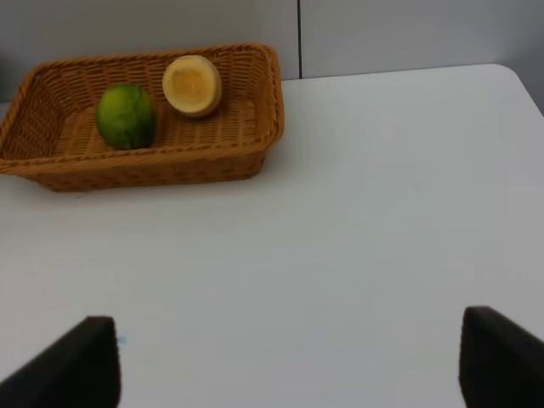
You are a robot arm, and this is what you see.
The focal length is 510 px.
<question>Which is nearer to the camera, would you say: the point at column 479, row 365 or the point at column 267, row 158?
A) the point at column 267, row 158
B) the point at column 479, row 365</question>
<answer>B</answer>
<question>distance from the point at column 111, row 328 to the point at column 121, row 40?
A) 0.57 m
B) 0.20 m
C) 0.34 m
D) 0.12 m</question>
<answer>A</answer>
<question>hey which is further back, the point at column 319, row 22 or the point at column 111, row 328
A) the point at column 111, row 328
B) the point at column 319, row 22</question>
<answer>B</answer>
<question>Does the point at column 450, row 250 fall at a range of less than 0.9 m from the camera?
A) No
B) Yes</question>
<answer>B</answer>
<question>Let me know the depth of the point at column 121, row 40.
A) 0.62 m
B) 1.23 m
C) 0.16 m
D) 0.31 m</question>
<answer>A</answer>
